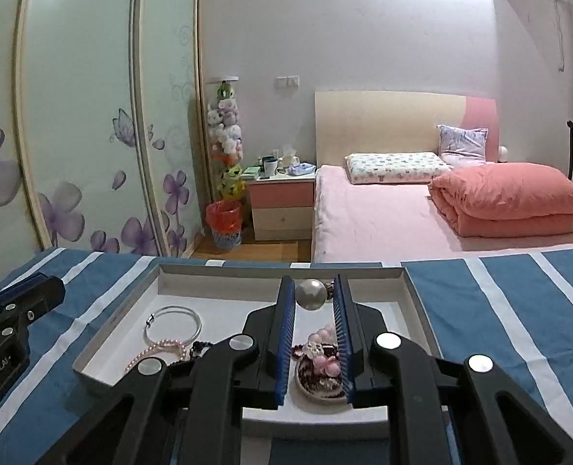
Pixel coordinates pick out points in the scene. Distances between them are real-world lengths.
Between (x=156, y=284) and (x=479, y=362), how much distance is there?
393mm

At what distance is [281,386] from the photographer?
0.230ft

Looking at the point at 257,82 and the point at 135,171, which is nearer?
the point at 135,171

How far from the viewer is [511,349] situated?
0.228 m

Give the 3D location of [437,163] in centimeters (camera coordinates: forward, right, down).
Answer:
(175.4, 98.4, -44.1)

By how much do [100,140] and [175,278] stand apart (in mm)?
1125

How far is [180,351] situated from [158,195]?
5.061ft

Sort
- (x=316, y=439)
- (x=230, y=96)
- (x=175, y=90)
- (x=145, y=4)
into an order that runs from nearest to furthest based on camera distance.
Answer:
(x=316, y=439) < (x=145, y=4) < (x=175, y=90) < (x=230, y=96)

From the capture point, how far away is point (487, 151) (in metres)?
1.914

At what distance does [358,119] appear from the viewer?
2033 millimetres

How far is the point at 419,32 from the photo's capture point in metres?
1.746

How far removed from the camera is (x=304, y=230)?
6.913 ft

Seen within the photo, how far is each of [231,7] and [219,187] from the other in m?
1.447

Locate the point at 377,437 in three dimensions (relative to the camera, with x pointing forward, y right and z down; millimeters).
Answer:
(179, 63, 155)

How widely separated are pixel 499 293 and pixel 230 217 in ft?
6.073

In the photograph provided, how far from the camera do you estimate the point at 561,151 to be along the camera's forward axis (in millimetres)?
1873

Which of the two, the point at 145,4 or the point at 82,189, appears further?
the point at 145,4

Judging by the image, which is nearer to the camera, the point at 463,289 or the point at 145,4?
the point at 463,289

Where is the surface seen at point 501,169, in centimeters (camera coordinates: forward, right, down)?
(109.4, 97.5, -27.4)

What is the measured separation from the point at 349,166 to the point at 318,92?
0.626 metres

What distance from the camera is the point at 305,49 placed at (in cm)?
192.9

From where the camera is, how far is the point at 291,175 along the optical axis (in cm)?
201.6

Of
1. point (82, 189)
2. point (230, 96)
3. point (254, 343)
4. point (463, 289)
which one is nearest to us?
point (254, 343)
